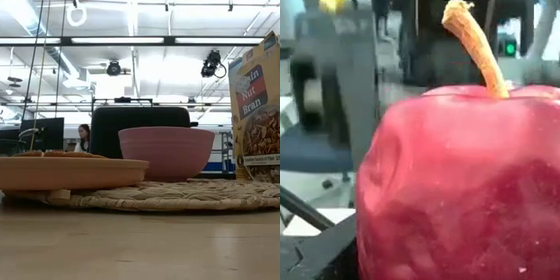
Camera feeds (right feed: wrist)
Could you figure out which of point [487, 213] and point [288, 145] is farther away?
point [288, 145]
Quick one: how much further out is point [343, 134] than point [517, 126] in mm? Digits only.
151
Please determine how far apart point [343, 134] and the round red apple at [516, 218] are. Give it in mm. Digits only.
166
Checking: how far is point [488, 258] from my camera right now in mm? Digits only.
66
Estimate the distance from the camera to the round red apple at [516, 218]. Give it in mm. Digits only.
65
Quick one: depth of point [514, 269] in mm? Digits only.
65
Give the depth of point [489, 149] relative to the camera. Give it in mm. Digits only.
67
